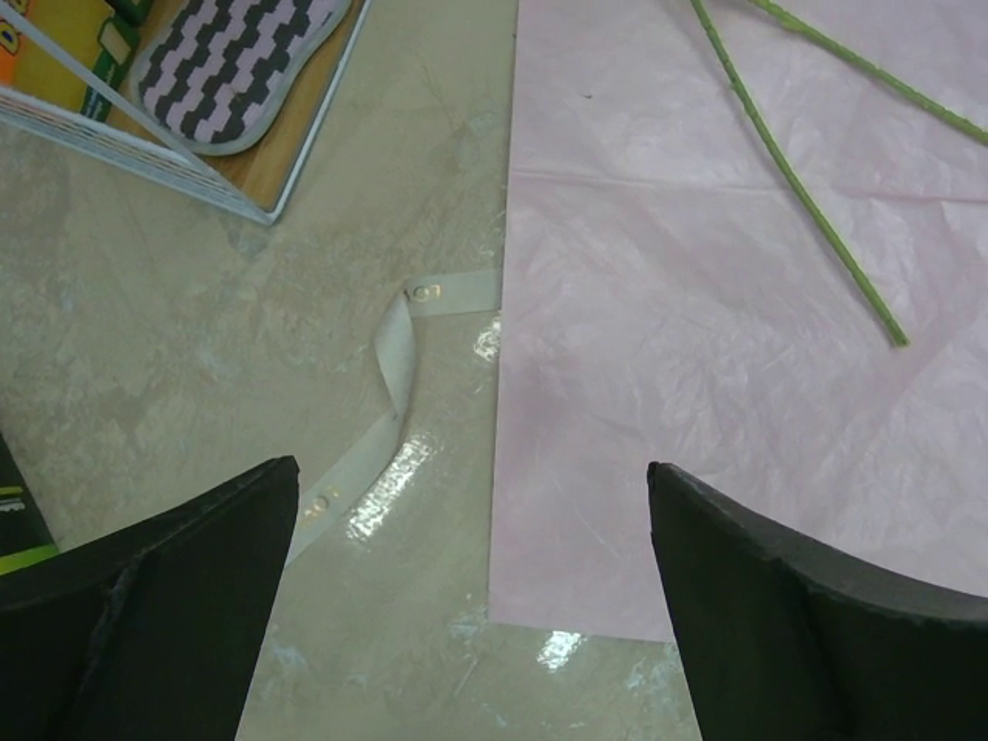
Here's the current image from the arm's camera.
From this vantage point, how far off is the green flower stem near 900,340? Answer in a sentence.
It's 0.347 m away.
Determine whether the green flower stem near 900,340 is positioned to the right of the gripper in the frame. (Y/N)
Y.
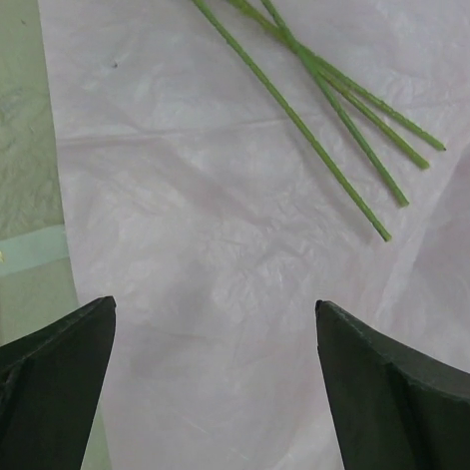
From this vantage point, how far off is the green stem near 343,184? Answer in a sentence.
It's 0.297 m away.
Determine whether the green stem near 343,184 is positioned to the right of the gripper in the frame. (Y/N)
Y.
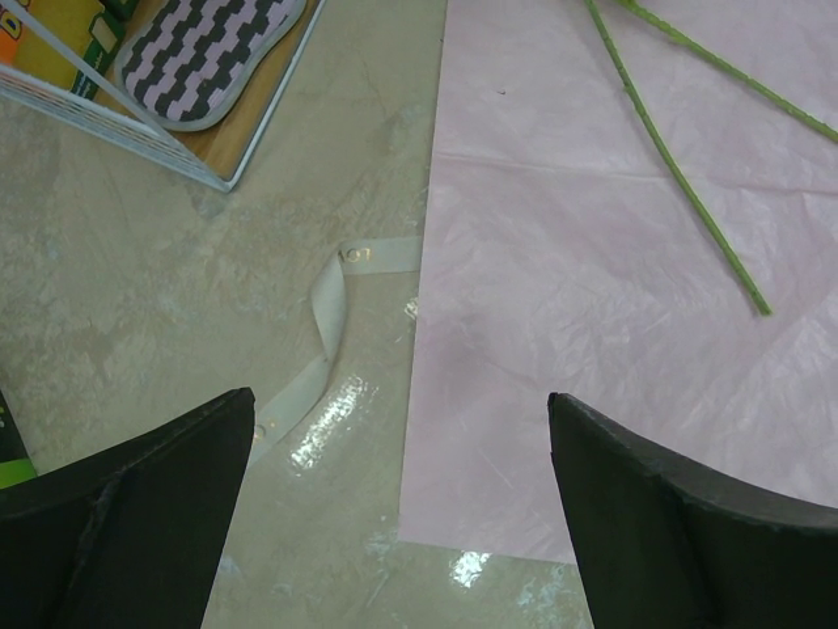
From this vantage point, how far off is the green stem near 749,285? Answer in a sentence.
It's 0.343 m away.
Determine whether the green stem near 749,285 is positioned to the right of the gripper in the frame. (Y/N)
Y.
